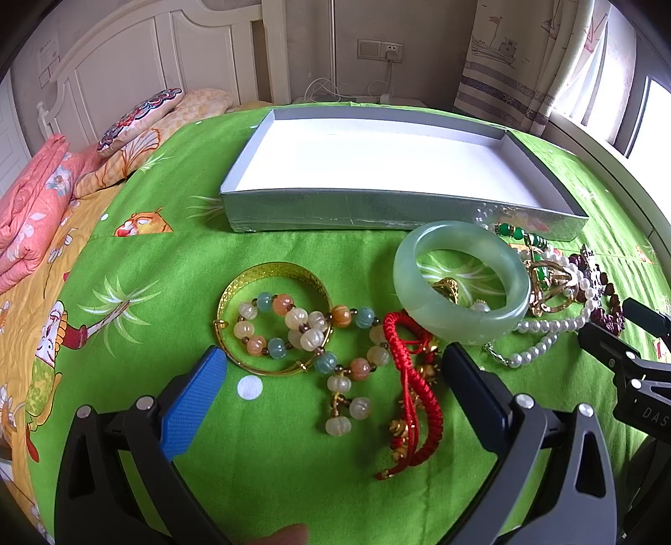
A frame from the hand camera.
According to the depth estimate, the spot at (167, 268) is 14.5 centimetres from the camera.
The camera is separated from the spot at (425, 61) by 70.9 centimetres.
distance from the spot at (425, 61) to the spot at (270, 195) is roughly 106.0 centimetres
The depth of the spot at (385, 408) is 10.1 centimetres.
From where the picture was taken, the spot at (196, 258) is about 14.9 centimetres away.
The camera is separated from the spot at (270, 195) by 13.7 centimetres.
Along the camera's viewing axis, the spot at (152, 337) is 11.7 centimetres out.
